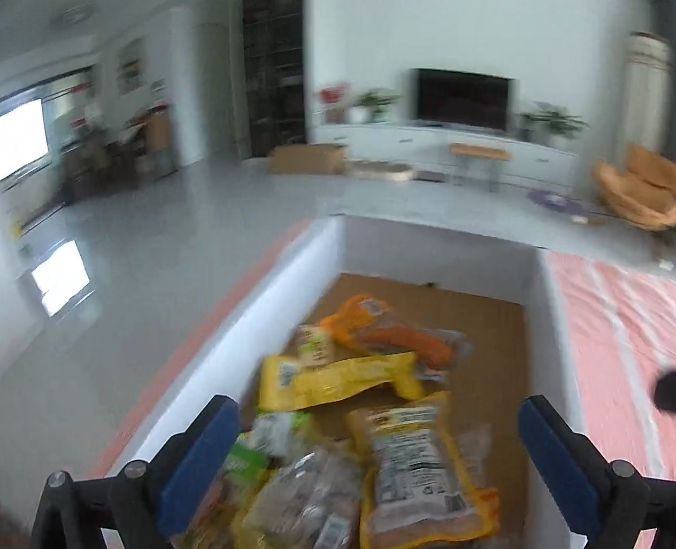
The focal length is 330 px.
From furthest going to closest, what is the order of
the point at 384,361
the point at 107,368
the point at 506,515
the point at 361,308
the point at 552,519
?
the point at 107,368, the point at 361,308, the point at 384,361, the point at 506,515, the point at 552,519

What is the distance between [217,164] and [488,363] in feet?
12.818

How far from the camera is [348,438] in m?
0.267

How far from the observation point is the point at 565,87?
1.985m

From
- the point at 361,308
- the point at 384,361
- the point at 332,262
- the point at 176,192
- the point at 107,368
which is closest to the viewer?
the point at 384,361

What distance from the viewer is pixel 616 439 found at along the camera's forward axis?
0.734ft

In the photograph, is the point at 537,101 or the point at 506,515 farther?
the point at 537,101

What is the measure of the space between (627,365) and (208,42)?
5.025 m

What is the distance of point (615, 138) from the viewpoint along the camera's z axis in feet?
6.405

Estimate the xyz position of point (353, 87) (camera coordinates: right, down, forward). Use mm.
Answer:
(100, -1757, 2732)

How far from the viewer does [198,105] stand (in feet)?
12.099

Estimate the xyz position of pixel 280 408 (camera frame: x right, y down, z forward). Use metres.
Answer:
(-0.056, 0.123, 0.288)

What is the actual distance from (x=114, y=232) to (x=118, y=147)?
5.220 ft

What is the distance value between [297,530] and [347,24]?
3380mm

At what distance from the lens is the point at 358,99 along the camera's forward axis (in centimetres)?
276.8

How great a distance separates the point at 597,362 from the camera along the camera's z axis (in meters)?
0.318

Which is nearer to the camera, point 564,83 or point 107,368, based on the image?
point 107,368

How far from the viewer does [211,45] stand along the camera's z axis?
3453mm

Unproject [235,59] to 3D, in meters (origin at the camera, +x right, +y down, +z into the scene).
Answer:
(-1.130, -2.258, 2.797)

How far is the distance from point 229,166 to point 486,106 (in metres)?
2.707

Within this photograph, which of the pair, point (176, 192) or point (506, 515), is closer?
point (506, 515)

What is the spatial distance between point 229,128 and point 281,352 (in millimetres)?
4700

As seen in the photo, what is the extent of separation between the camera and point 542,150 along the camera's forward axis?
221.0 cm
